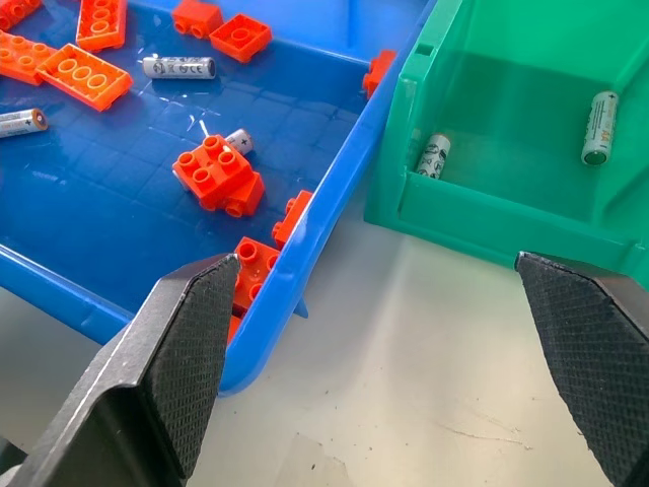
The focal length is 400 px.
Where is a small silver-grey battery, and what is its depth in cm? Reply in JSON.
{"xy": [172, 68], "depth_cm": 27.0}
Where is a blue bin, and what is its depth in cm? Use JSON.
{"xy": [97, 218], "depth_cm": 22.6}
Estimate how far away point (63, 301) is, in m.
0.141
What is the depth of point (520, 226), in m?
0.179
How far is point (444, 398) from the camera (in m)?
0.182
